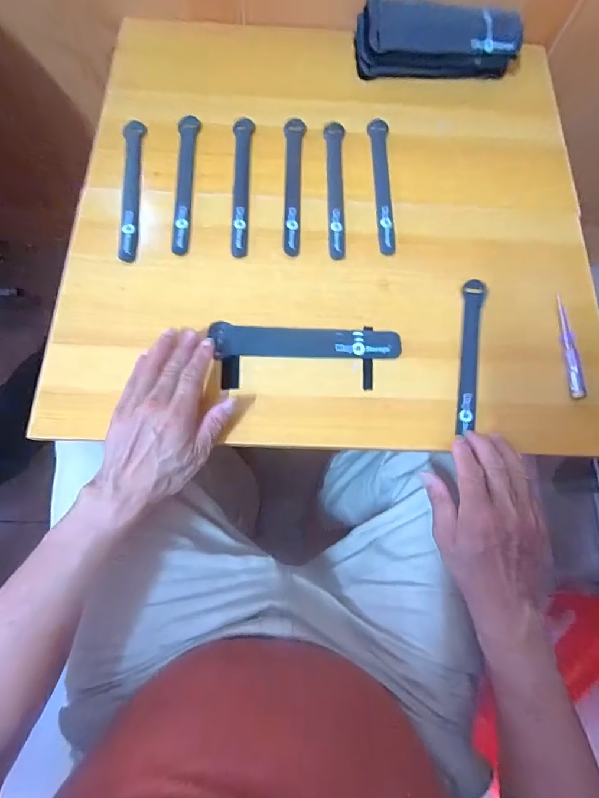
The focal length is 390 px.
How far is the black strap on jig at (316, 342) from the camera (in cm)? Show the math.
Edges: (208, 337), (400, 338)
Actual span ~ 20.4 cm
Span in the image = sqrt((400 - 208)**2 + (338 - 337)**2) = 192 px
Depth = focal length * actual span / span in the image = 390 * 20.4 / 192 = 41.4 cm
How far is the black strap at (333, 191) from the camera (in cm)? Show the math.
Edges: (334, 122), (334, 259)
Actual span ~ 16.5 cm
Span in the image = 259 - 122 = 137 px
Depth = focal length * actual span / span in the image = 390 * 16.5 / 137 = 47.0 cm
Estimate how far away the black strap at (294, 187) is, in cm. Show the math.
Edges: (295, 118), (293, 256)
Actual span ~ 16.6 cm
Span in the image = sqrt((295 - 293)**2 + (256 - 118)**2) = 138 px
Depth = focal length * actual span / span in the image = 390 * 16.6 / 138 = 46.9 cm
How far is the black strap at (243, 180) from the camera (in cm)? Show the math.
Edges: (244, 118), (241, 257)
Actual span ~ 16.6 cm
Span in the image = sqrt((244 - 241)**2 + (257 - 118)**2) = 139 px
Depth = focal length * actual span / span in the image = 390 * 16.6 / 139 = 46.6 cm
